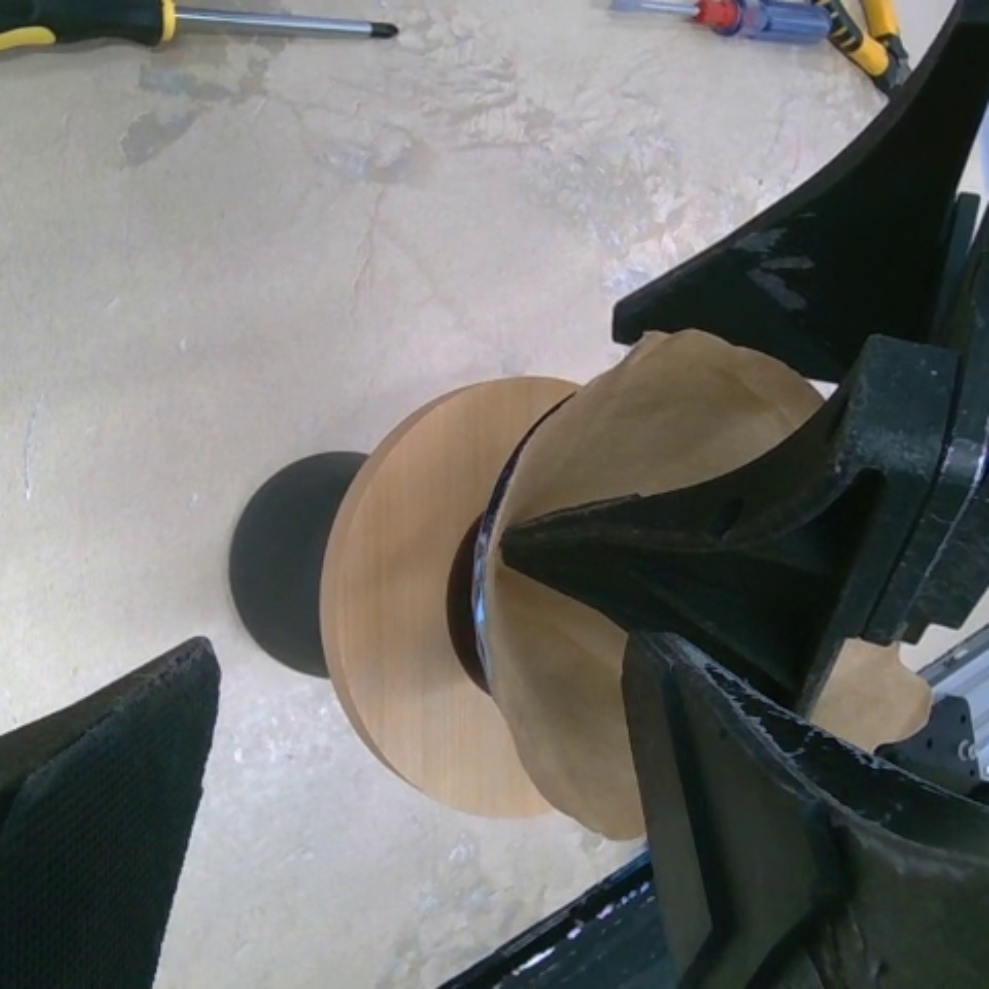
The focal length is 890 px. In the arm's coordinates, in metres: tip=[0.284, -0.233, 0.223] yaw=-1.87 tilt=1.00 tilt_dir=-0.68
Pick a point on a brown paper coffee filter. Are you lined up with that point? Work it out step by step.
Brown paper coffee filter: at (697, 402)
Going straight down, the gripper lands at: (164, 591)
Offset right in the image ≈ 0.063 m
Offset up in the image ≈ 0.048 m
Image right, in the arm's axes = (cos(yaw), sin(yaw)) = (cos(-1.87), sin(-1.87)) = (-0.295, -0.956)
Image up, in the arm's axes = (-sin(yaw), cos(yaw)) = (0.956, -0.295)
Move = offset right · image right + offset up · image up = 0.063 · (-0.295, -0.956) + 0.048 · (0.956, -0.295) = (0.027, -0.074) m
Target = tip + move = (0.284, -0.233) + (0.027, -0.074) = (0.311, -0.307) m
Length of the move = √(0.027² + (-0.074)²) = 0.079 m
Lined up (within 0.02 m)? 0.079 ≥ 0.02, so no
